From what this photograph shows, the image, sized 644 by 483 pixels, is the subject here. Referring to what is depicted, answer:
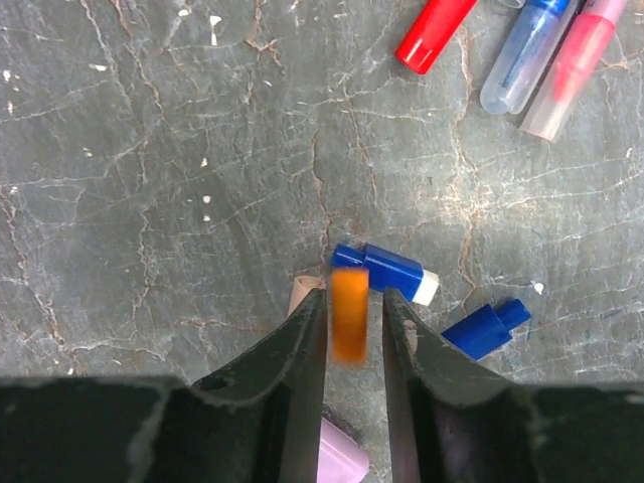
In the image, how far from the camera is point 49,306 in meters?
0.19

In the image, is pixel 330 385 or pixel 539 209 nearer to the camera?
pixel 539 209

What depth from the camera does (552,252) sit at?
0.16 meters

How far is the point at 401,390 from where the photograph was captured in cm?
9.3

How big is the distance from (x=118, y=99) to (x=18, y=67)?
3.4 cm

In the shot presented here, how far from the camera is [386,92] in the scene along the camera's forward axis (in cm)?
14.7

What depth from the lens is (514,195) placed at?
0.505 feet

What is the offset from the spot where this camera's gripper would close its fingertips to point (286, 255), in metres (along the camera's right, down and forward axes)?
(-0.025, -0.014, 0.021)

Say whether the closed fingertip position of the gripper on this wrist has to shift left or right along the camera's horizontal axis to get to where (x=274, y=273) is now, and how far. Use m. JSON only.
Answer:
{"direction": "left", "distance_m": 0.030}

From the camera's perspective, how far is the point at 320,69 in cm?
14.7

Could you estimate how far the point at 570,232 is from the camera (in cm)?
15.6

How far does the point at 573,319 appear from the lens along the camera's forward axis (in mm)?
167

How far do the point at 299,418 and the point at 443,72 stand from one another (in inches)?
4.60

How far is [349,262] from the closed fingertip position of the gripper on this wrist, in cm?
1.5

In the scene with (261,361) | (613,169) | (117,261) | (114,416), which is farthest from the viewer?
(117,261)

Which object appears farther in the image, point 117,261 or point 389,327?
point 117,261

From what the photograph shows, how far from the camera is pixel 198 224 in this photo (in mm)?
169

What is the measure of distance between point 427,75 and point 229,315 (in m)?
0.12

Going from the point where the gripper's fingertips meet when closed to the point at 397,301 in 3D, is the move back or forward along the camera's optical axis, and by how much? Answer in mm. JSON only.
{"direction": "back", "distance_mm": 24}

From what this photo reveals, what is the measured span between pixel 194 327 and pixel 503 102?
0.14 metres

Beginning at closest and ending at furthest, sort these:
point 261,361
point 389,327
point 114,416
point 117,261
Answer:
point 114,416 < point 261,361 < point 389,327 < point 117,261

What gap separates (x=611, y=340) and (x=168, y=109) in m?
0.19

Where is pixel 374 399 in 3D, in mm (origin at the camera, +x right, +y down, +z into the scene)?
(23, 69, 188)

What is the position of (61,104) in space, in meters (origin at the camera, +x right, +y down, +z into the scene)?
(-0.090, -0.048, 0.159)

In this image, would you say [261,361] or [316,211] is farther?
[316,211]

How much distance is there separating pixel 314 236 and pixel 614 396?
13.8 centimetres

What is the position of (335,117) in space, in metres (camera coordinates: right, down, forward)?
(0.005, -0.043, 0.151)
